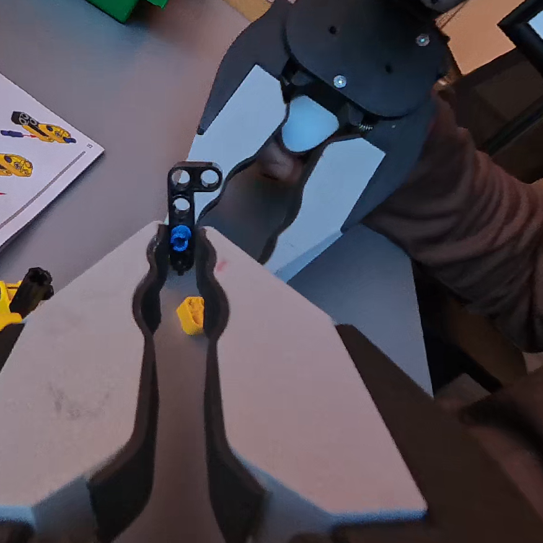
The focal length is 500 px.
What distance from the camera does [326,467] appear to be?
2.82 inches

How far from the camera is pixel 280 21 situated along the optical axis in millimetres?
229

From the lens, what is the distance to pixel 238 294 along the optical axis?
104 millimetres

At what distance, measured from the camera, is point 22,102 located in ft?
0.75

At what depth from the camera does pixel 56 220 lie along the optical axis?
0.664ft
